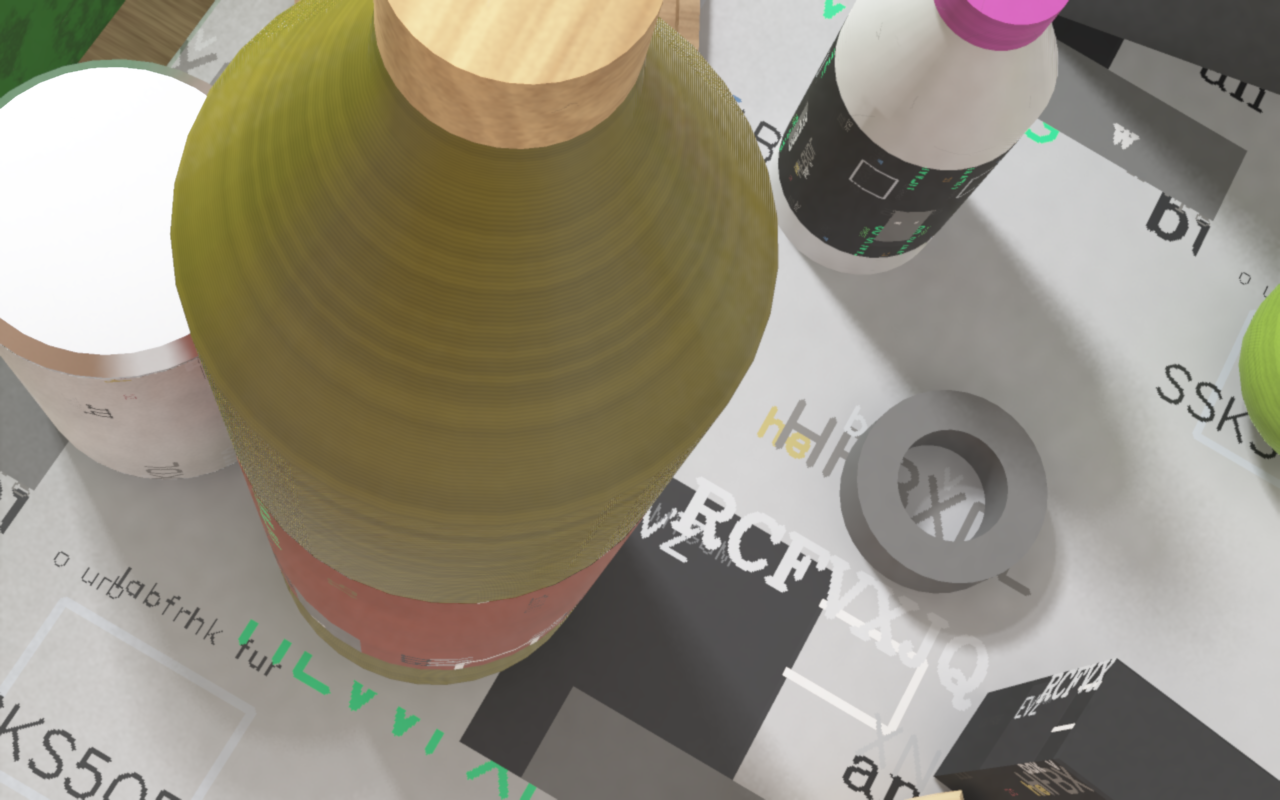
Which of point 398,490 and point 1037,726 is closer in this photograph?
point 398,490

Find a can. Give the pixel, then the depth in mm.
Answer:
[104,266], 360 mm

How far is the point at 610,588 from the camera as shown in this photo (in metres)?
0.469

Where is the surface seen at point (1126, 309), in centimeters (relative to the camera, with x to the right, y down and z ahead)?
(14.8, -2.8, 51.4)

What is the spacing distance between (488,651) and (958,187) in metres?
0.172

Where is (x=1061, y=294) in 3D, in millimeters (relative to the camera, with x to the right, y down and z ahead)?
(128, -32, 512)

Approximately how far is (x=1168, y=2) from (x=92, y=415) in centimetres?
33.7

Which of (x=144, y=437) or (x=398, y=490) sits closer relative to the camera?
(x=398, y=490)

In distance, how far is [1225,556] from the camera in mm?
498

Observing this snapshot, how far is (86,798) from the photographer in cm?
43.5

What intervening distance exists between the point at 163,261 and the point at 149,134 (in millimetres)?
30

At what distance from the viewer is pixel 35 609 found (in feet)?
1.462

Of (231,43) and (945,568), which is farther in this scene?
(231,43)

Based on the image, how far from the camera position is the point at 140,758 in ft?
1.442

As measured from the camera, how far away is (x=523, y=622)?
1.165ft

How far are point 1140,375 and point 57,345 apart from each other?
314mm

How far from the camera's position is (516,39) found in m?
0.167

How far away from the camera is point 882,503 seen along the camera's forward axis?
467 millimetres
